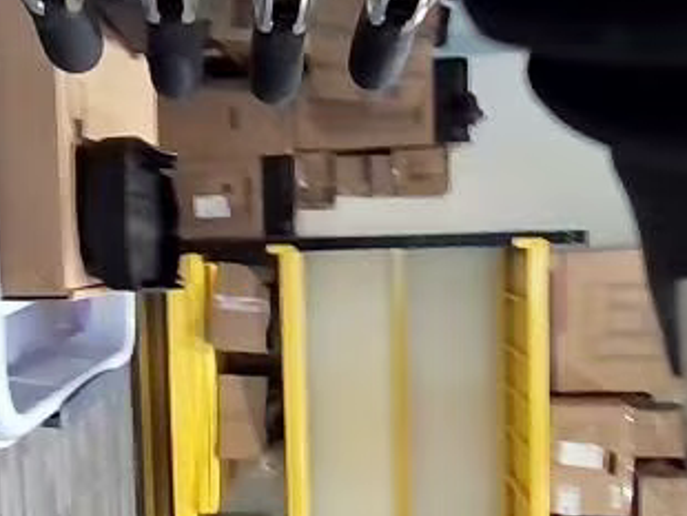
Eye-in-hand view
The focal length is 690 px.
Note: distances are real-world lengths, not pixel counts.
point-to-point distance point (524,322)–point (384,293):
0.46 m
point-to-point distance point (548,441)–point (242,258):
0.97 m
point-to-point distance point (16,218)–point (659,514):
1.95 m
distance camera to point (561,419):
1.94 m
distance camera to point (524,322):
2.03 m
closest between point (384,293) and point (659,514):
point (659,514)
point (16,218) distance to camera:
0.47 m
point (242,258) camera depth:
2.00 m
